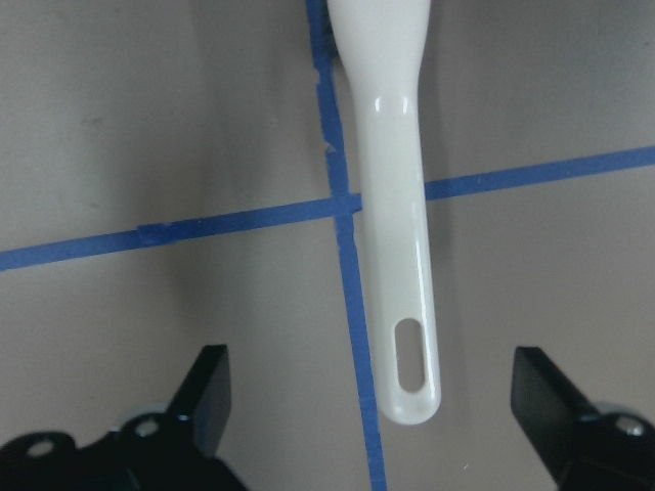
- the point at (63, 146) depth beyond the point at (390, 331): 3.5 cm
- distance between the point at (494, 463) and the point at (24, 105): 33.1 cm
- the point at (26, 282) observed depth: 24.1 cm
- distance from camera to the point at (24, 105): 21.4 cm
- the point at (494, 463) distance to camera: 30.9 cm
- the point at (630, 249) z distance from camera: 26.6 cm
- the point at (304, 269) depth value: 25.2 cm
